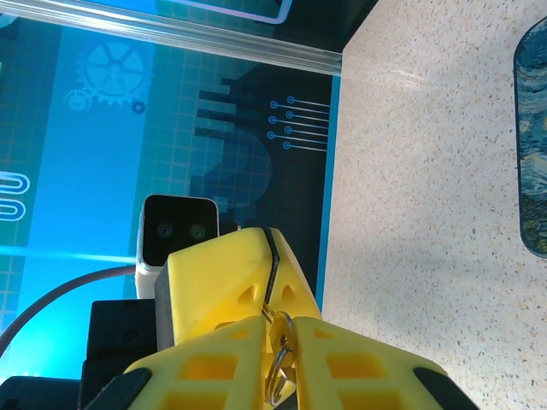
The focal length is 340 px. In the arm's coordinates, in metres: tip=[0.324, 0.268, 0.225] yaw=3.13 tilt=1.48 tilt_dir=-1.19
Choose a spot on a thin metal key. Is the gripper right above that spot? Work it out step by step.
Thin metal key: at (277, 335)
Going straight down, the gripper lands at: (279, 332)
Error right in the picture: about 0.003 m
Error up in the picture: about -0.002 m
Picture right, in the arm's axes = (cos(yaw), sin(yaw)) = (cos(3.13), sin(3.13)) = (-1.000, 0.012)
Picture up, in the arm's axes = (-sin(yaw), cos(yaw)) = (-0.012, -1.000)
Move = error right * picture right + error up * picture up = 0.003 * (-1.000, 0.012) + (-0.002) * (-0.012, -1.000) = (-0.003, 0.002) m
New position = tip + move = (0.324, 0.268) + (-0.003, 0.002) = (0.321, 0.270) m
Distance to move = sqrt((-0.003)^2 + 0.002^2) = 0.004 m
Lined up (within 0.02 m)? 0.004 < 0.02, so yes
